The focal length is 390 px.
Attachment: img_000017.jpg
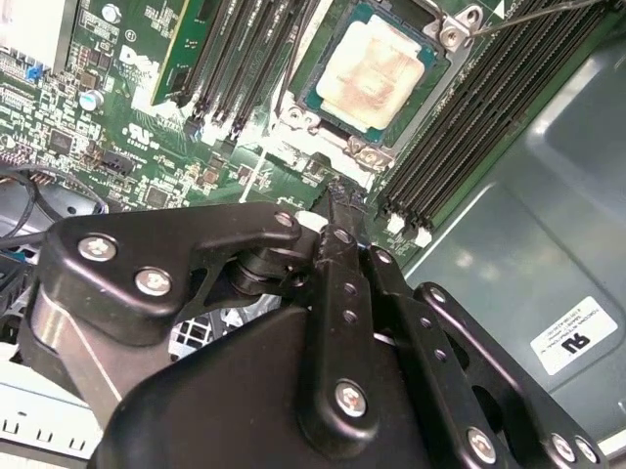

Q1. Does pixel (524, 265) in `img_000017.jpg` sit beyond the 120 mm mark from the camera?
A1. yep

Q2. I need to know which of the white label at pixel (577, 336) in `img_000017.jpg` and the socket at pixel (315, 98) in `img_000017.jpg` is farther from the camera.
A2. socket

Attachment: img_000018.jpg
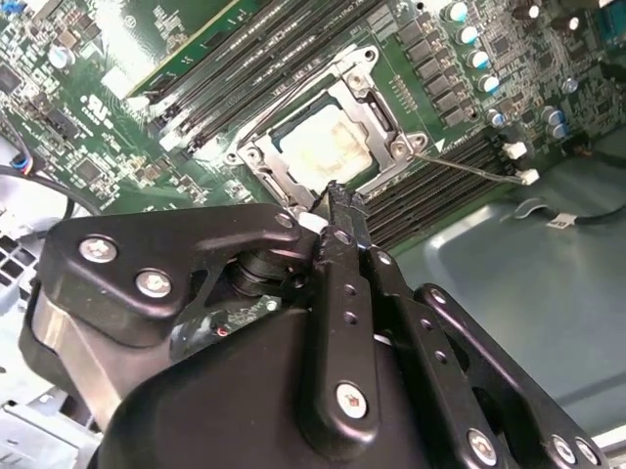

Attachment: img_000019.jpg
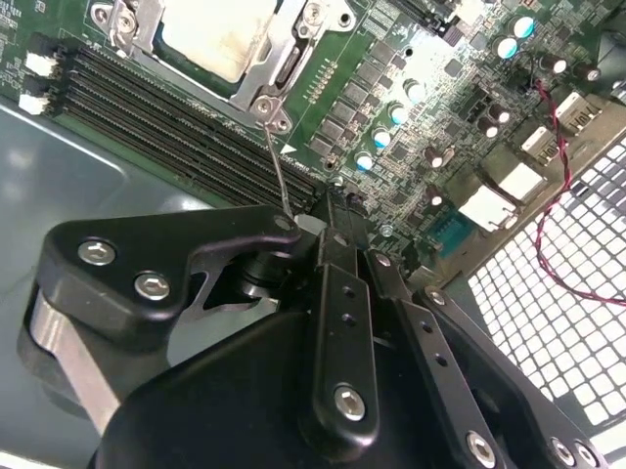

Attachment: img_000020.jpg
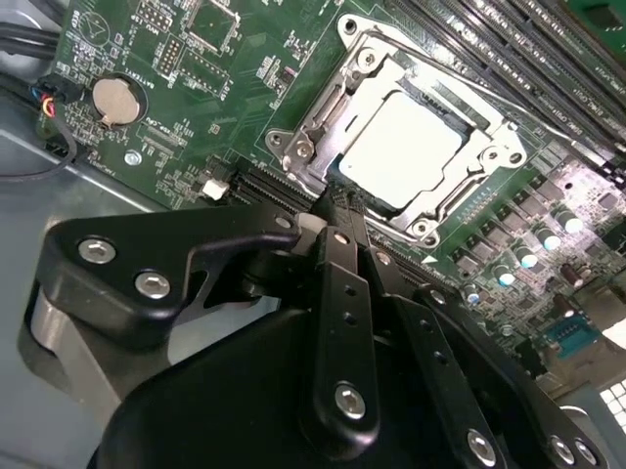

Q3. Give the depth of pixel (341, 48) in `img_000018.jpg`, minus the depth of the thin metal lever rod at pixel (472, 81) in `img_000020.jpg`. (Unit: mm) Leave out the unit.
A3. 39

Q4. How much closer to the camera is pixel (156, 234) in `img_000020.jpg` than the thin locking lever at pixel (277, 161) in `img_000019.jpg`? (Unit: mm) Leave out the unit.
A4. 122

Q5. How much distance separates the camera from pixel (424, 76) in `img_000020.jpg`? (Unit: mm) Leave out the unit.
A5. 156

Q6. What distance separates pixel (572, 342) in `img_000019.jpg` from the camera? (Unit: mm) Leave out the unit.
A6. 133

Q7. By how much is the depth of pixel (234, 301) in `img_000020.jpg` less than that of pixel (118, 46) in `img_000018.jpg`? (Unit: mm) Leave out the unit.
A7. 89

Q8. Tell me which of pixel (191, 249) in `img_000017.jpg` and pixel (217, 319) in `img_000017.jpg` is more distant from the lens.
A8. pixel (217, 319) in `img_000017.jpg`

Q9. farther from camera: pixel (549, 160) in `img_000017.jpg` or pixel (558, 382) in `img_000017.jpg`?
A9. pixel (549, 160) in `img_000017.jpg`

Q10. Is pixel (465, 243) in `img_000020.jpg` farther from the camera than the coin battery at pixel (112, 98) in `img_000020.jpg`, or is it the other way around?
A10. pixel (465, 243) in `img_000020.jpg`

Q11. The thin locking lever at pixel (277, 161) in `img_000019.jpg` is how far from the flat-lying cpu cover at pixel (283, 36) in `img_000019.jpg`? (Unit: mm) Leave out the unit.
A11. 60

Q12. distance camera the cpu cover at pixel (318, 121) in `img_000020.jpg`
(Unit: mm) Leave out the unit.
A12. 164

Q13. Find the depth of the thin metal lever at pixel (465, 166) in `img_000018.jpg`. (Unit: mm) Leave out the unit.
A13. 230

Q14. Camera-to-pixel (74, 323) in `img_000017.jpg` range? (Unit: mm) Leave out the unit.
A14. 65

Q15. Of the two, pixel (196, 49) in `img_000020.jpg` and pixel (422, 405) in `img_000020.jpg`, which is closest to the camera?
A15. pixel (422, 405) in `img_000020.jpg`

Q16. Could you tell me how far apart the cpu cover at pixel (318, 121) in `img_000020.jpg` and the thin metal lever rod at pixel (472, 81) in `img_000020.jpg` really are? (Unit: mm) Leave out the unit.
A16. 65

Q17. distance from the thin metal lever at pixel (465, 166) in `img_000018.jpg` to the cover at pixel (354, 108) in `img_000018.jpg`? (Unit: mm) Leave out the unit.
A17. 77

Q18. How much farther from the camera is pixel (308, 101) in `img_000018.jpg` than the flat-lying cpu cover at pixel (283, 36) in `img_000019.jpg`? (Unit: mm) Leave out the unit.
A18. 39

